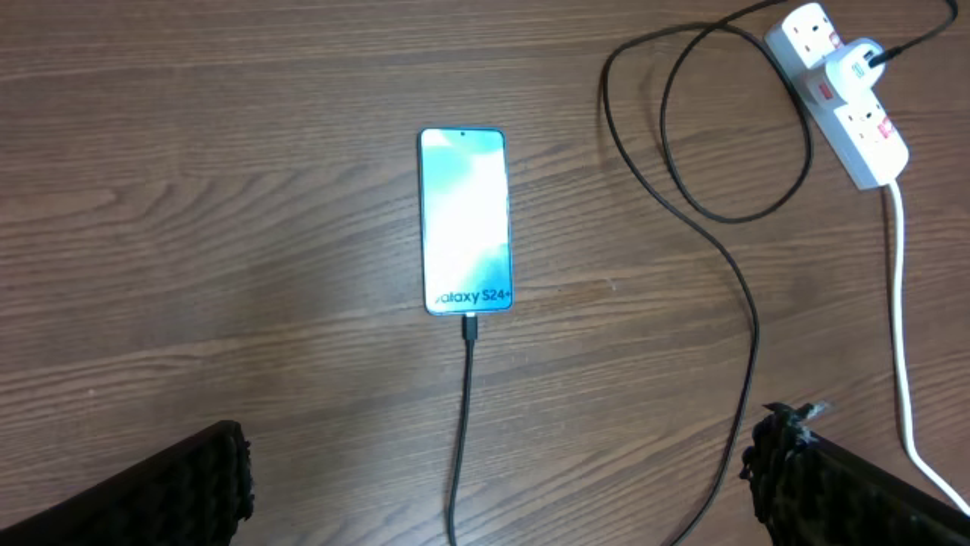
Along the tool axis, the phone sits beyond the tool tip by 0.324 meters.
Horizontally, the phone is offset from the gripper to the left.
